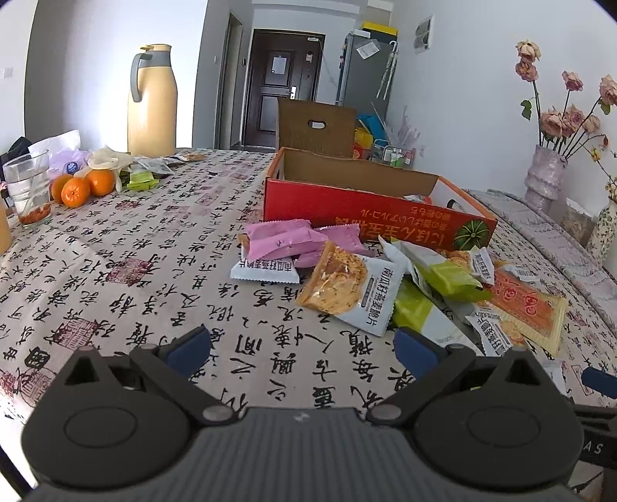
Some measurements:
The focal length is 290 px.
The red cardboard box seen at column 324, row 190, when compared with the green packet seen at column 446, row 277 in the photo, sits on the left.
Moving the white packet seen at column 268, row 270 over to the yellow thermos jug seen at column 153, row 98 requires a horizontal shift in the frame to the left.
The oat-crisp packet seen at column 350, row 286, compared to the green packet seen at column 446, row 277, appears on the left side in the image.
